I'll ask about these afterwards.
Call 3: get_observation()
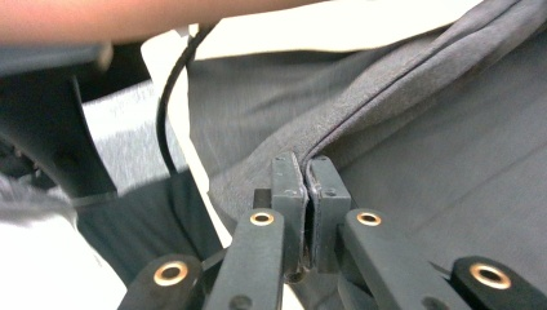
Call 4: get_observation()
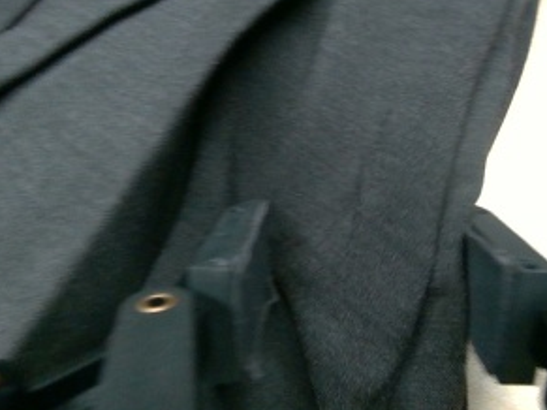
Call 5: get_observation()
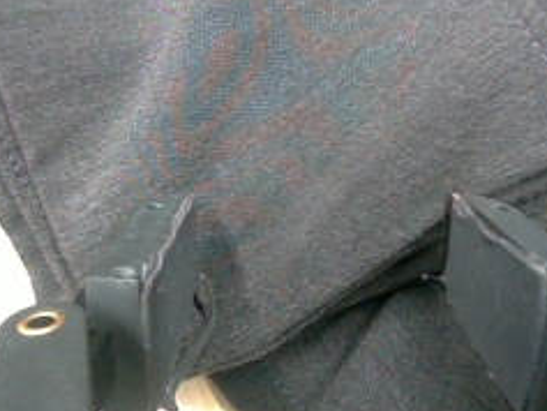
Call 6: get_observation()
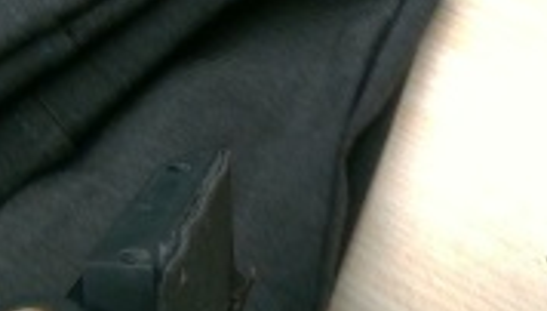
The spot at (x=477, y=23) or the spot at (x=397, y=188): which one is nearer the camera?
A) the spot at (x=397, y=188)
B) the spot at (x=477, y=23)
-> A
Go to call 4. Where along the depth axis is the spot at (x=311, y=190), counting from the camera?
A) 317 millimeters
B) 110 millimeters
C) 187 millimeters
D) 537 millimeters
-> B
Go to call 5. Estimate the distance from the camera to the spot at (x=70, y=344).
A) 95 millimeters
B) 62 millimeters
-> B
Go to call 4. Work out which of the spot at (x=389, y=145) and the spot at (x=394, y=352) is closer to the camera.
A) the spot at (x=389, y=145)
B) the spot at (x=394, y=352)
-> B
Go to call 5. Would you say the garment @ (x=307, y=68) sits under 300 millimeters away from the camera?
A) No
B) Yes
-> B
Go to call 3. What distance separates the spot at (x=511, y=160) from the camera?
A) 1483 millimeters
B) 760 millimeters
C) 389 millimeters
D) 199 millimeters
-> D
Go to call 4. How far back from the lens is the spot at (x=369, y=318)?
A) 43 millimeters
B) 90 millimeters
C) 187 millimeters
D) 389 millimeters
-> B
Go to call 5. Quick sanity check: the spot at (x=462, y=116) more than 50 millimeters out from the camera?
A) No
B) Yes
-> B
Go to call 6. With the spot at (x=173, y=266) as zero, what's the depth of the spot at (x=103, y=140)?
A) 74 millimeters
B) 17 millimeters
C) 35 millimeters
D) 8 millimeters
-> A
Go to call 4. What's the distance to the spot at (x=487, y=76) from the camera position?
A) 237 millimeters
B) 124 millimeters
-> B
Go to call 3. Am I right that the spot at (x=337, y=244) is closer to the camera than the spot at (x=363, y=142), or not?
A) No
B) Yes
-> B
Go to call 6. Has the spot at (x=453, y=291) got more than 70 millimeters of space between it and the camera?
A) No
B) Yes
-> B
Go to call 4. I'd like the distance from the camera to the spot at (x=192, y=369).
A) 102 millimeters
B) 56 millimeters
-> B
